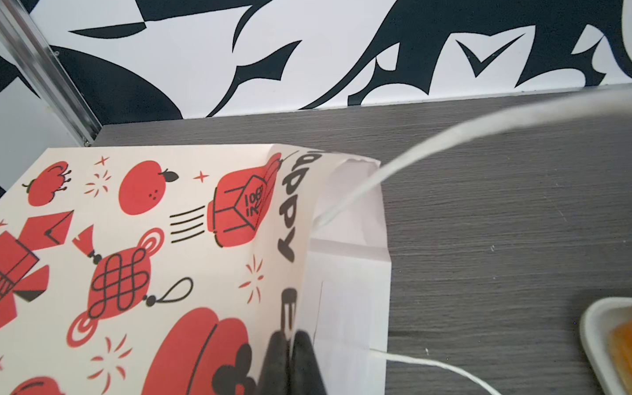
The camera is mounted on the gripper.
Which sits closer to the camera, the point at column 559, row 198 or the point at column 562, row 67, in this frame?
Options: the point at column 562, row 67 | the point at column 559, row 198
the point at column 559, row 198
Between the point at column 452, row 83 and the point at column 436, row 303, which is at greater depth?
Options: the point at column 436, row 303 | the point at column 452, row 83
the point at column 452, row 83
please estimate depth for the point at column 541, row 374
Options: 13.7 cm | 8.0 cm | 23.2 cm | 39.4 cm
23.2 cm
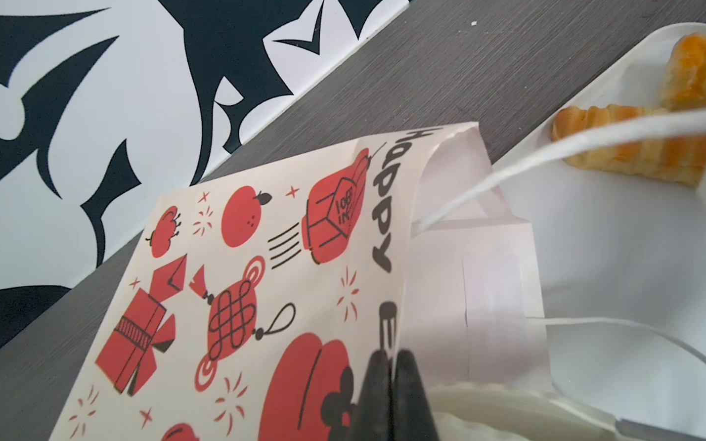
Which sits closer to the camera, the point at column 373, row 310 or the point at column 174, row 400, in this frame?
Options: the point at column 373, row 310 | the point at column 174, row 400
the point at column 373, row 310
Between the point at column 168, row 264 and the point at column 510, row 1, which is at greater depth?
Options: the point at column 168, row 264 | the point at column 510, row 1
the point at column 510, row 1
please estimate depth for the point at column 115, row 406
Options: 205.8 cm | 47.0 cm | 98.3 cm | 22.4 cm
22.4 cm
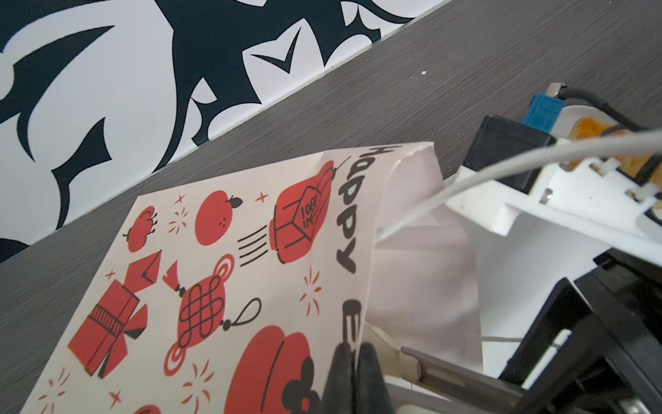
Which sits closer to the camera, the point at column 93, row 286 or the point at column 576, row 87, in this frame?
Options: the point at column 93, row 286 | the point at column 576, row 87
the point at column 93, row 286
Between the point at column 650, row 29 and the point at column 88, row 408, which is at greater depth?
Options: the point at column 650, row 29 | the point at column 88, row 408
the point at column 650, row 29
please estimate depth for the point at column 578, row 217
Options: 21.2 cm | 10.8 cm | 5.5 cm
10.8 cm
